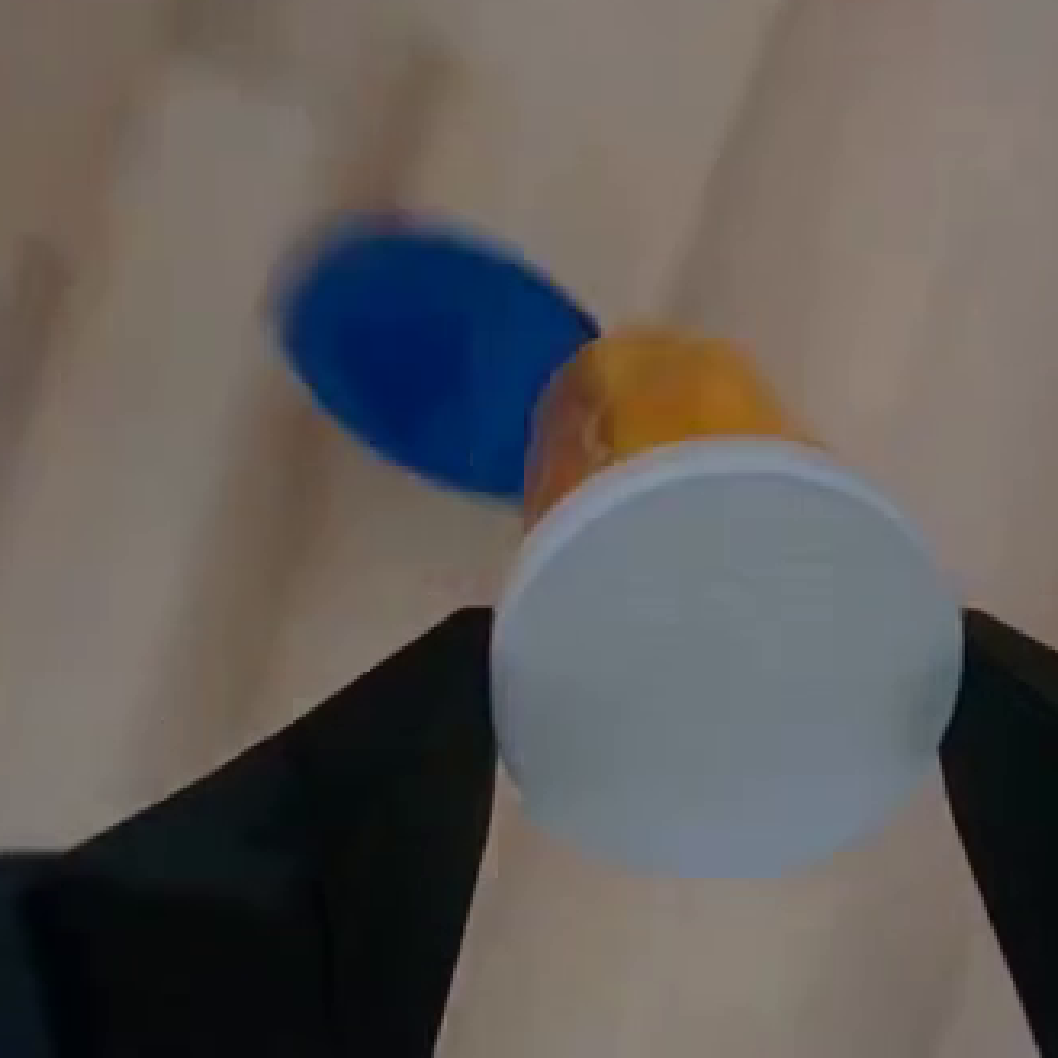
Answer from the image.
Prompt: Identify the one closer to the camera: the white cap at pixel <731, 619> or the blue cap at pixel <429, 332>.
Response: the white cap

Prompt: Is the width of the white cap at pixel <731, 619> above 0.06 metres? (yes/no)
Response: no

